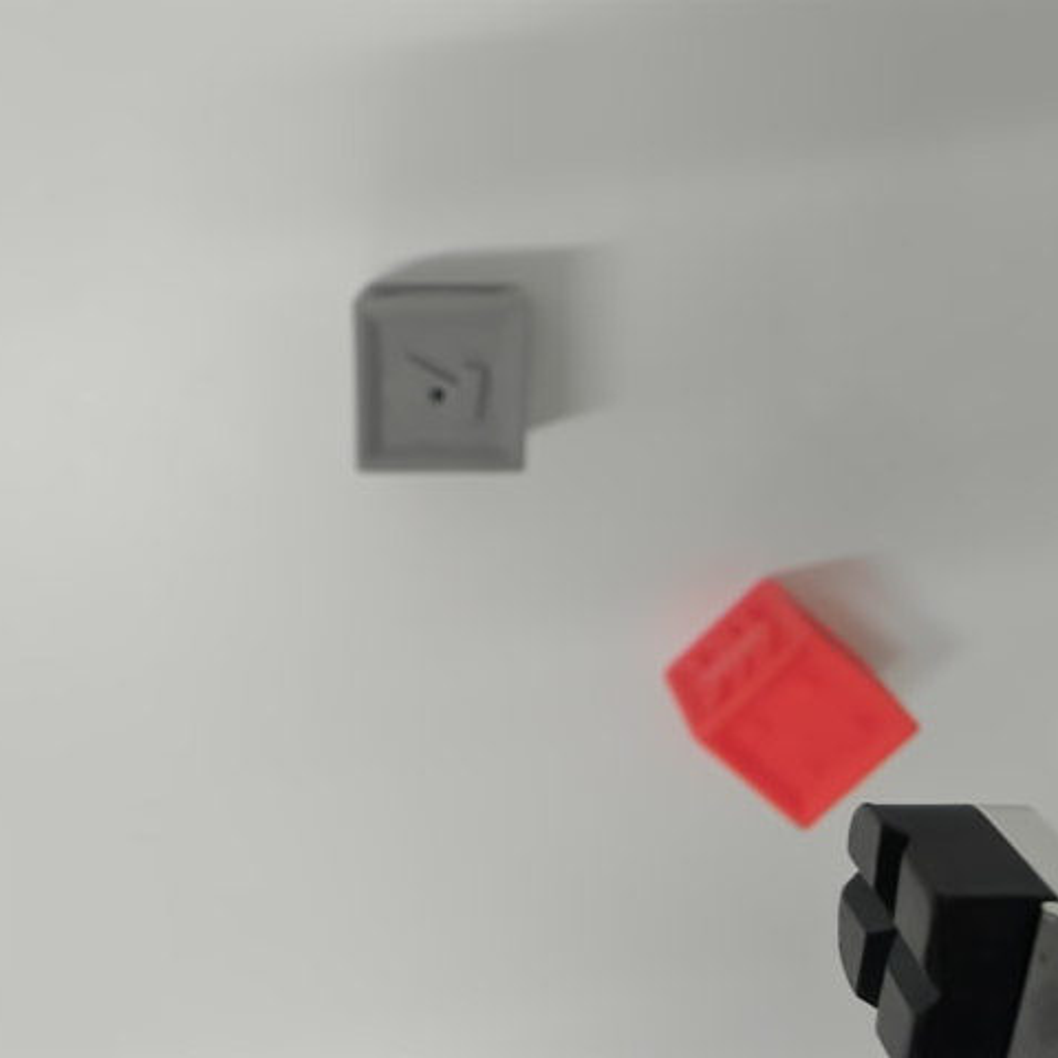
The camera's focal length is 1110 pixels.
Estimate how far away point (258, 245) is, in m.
0.390
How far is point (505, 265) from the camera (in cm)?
39.0
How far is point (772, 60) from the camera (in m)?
0.369
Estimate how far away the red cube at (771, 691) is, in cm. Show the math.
True span ≈ 7.3 cm
Endpoints: (711, 628), (857, 781)
Span in the image = sqrt((857 - 711)^2 + (781 - 628)^2) = 211 px
Distance from the camera = focal length * true span / span in the image = 1110 * 7.3 / 211 = 38.4 cm
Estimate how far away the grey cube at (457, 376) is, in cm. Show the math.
True span ≈ 5.2 cm
Endpoints: (358, 376), (523, 376)
Span in the image = 523 - 358 = 165 px
Distance from the camera = focal length * true span / span in the image = 1110 * 5.2 / 165 = 35.0 cm
